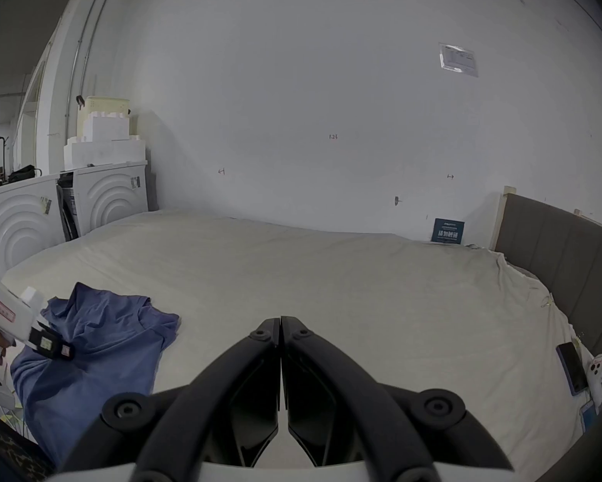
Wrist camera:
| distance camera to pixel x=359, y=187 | 1035 millimetres. |
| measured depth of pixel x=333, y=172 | 1042 millimetres. |
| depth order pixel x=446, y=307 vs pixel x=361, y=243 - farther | Pixel x=361, y=243. |
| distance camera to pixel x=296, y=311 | 485 millimetres. |
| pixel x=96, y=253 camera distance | 591 millimetres. |
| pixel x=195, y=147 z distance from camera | 1189 millimetres. |
